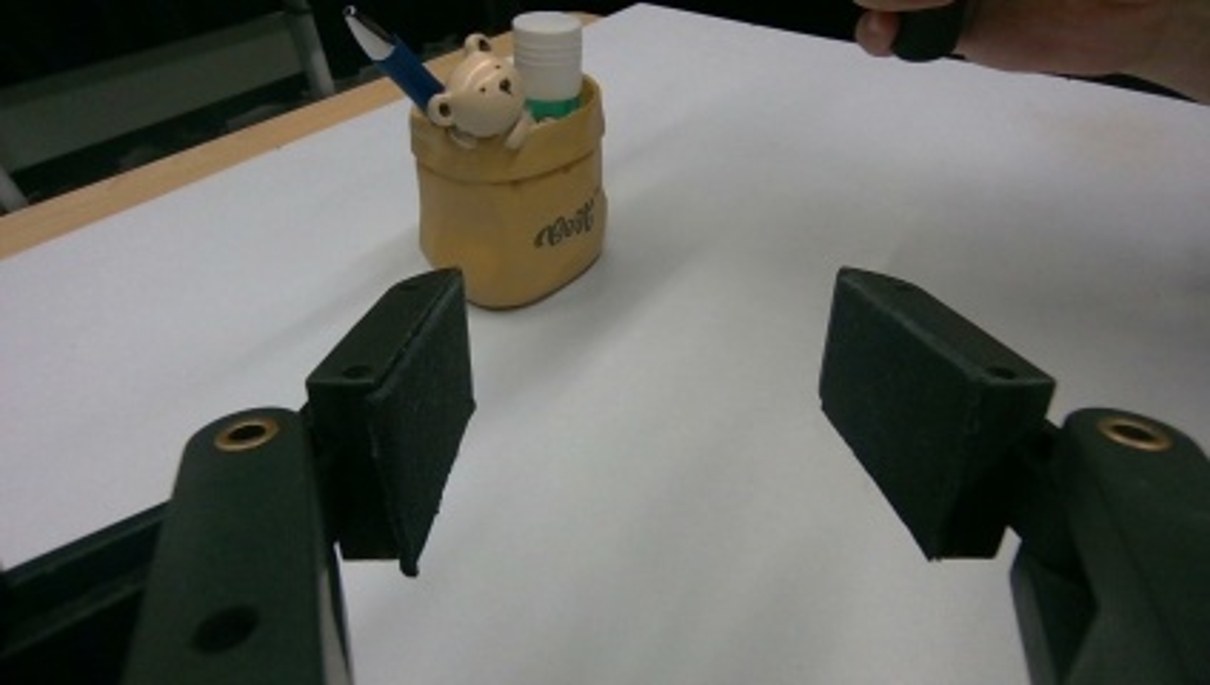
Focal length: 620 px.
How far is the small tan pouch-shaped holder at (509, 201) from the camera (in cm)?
25.7
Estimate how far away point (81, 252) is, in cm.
31.0
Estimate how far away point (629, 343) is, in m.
0.254
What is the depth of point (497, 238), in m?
0.246
